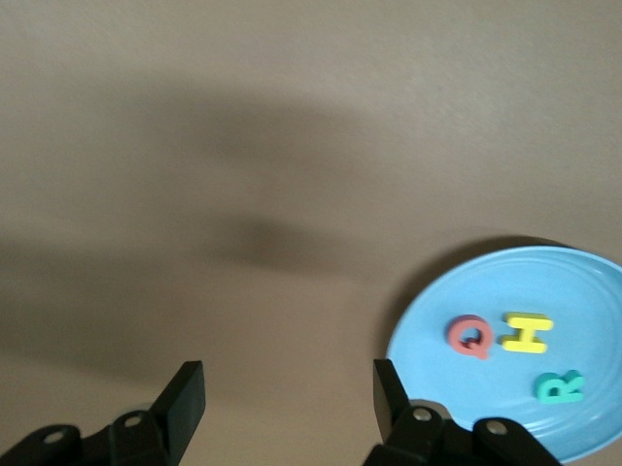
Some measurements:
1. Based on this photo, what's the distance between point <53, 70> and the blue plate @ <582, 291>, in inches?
I'd say 16.1 inches.
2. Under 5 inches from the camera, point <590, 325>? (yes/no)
No.
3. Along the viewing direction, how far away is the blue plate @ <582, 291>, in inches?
Estimated at 10.8 inches.
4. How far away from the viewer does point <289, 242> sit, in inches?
It's roughly 11.3 inches from the lens.
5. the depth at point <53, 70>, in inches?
Roughly 10.2 inches from the viewpoint.
